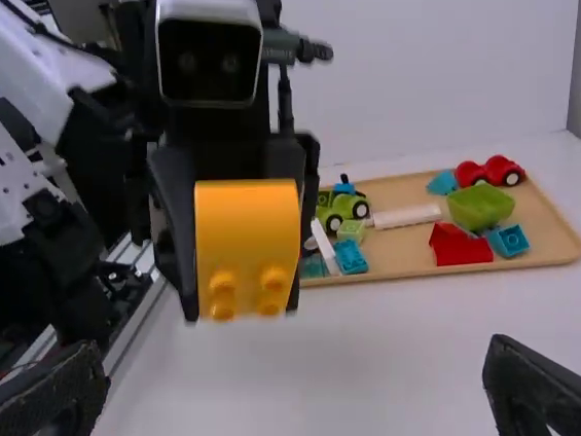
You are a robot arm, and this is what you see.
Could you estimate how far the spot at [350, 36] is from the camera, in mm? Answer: 732 millimeters.
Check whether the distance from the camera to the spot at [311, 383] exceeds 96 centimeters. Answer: No.
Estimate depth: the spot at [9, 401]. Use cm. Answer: 6.6 centimeters.
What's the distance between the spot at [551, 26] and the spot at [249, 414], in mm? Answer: 777 millimeters.
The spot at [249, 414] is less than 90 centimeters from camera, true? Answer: Yes.
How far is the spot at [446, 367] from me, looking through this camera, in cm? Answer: 38.1 centimeters.
